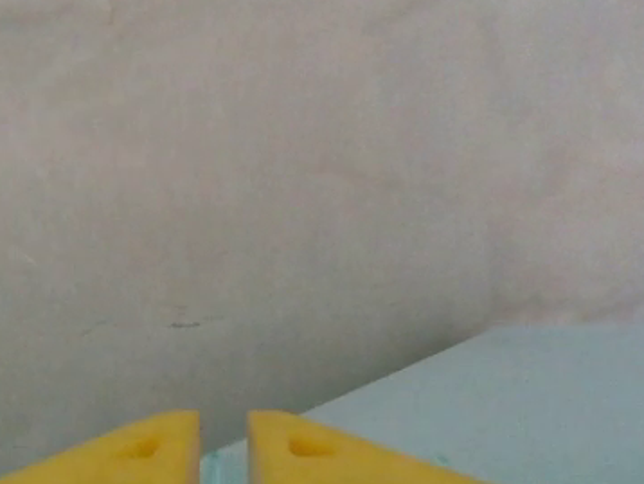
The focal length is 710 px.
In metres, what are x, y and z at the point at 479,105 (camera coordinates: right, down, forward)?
(0.054, -0.048, 0.253)

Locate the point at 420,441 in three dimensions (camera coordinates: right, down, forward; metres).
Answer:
(0.016, 0.033, 0.124)

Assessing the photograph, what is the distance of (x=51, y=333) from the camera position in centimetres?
14.2

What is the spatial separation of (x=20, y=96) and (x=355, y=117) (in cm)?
10.1

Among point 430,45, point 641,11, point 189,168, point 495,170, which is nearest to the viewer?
point 189,168

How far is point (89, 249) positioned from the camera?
0.15m

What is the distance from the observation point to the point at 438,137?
23.7 centimetres

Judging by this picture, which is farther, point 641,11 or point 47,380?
point 641,11

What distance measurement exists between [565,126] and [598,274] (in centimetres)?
6.8

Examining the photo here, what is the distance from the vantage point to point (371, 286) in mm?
216

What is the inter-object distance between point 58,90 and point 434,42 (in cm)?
13.5

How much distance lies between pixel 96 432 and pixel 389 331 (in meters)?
0.10

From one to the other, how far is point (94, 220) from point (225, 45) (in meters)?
0.06

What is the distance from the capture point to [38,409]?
0.14 m

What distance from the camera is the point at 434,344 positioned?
240mm

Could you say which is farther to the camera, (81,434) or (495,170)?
(495,170)

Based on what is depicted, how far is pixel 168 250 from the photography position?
163mm

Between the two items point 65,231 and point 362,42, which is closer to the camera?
point 65,231

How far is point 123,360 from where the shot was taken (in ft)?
0.51

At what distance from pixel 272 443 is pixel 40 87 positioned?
0.09 metres

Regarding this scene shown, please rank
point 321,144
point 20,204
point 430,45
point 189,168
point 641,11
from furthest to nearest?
point 641,11, point 430,45, point 321,144, point 189,168, point 20,204

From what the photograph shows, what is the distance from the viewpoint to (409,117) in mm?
226

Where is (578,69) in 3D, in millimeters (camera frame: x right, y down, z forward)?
(106, -72, 306)
